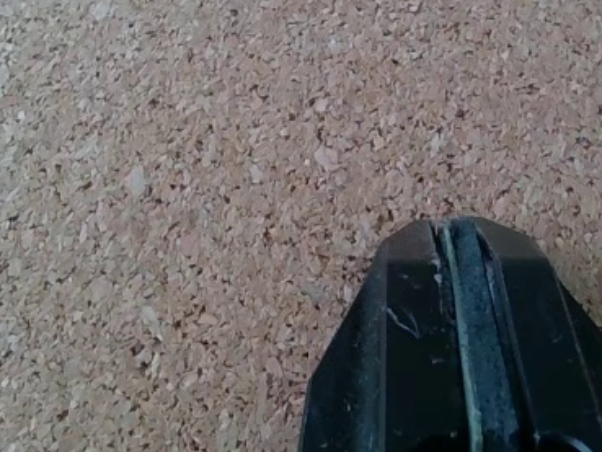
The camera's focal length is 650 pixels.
What's the distance to the point at (526, 2) from the camera position?
Answer: About 4.7 inches
Which sits further from the lens, the point at (278, 402) or the point at (477, 353)?
Answer: The point at (278, 402)
How much is the distance from the point at (136, 359) to the point at (477, 353)?
Answer: About 2.3 inches
How far off is the point at (217, 191) from whoever took this picture?
Answer: About 4.5 inches
How far is the point at (539, 402) from me, looking through this camera?
Answer: About 2.3 inches
Give me the depth of the point at (136, 359).
Answer: About 4.1 inches
How far is the point at (307, 288) located from the point at (526, 2)?
Answer: About 2.8 inches
